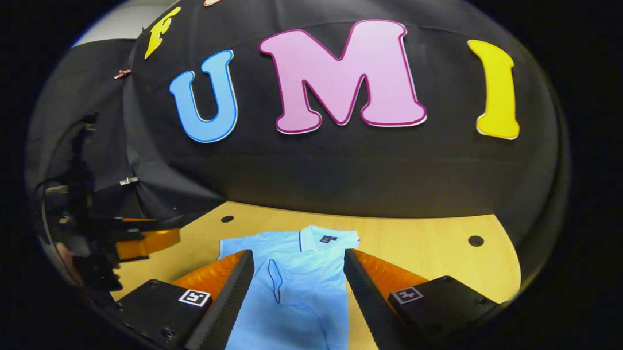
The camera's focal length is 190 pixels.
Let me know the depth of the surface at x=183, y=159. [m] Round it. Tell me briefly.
The depth of the surface at x=183, y=159 is 0.65 m.
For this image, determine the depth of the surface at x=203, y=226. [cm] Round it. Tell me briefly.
The depth of the surface at x=203, y=226 is 60 cm.
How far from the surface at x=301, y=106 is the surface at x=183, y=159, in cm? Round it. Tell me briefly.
As the crow flies, the surface at x=183, y=159 to the surface at x=301, y=106 is 59 cm.
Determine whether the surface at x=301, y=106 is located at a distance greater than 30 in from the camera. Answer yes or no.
no
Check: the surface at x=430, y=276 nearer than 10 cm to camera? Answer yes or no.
no
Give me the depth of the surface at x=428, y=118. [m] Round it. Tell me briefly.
In this image, the depth of the surface at x=428, y=118 is roughly 0.33 m.
